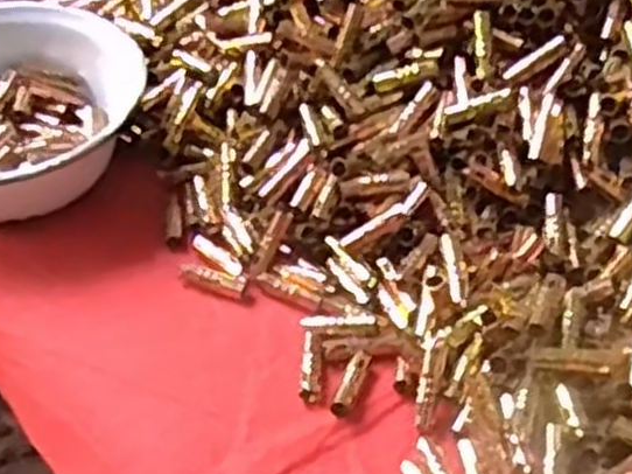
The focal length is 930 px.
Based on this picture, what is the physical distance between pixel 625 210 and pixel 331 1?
8.83 inches

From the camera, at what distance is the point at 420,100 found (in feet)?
1.834

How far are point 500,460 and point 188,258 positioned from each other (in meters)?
0.216

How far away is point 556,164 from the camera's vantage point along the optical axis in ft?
1.705

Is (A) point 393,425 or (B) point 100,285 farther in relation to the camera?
(B) point 100,285

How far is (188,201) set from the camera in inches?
22.18

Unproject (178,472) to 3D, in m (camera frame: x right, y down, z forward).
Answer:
(-0.064, 0.110, 0.436)

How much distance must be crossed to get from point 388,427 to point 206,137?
9.34 inches

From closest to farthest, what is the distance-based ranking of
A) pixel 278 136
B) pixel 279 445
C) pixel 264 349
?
pixel 279 445
pixel 264 349
pixel 278 136

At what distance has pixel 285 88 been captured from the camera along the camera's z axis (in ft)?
1.873

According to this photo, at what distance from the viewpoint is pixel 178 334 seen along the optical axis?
0.498 meters

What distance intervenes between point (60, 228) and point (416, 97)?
0.230 m

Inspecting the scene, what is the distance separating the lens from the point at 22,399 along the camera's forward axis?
479 millimetres

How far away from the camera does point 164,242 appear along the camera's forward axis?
552 mm

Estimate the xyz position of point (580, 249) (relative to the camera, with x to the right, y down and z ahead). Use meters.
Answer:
(0.142, 0.007, 0.502)

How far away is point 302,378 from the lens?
0.470 m

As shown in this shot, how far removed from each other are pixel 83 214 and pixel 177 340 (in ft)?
0.425

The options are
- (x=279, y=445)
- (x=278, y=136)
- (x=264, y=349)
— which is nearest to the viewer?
(x=279, y=445)

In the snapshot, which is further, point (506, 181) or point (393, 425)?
point (506, 181)

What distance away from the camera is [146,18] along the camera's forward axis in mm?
648

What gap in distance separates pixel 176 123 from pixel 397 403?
0.784 feet

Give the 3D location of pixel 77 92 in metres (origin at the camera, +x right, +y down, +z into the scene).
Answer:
(-0.160, -0.097, 0.628)
